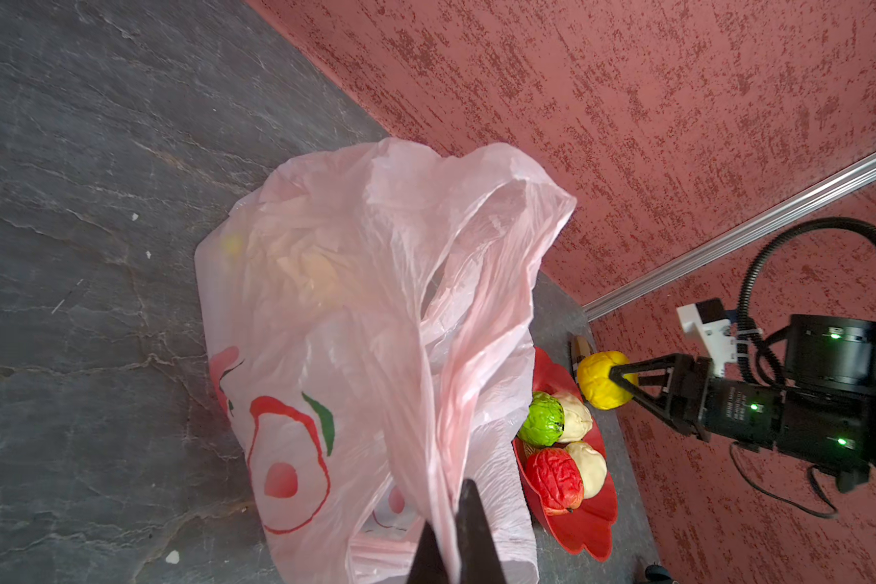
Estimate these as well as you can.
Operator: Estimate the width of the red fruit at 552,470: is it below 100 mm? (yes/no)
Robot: Yes
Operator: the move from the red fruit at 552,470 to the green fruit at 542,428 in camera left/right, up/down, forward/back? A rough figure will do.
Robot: 6 mm left, 40 mm up, 25 mm forward
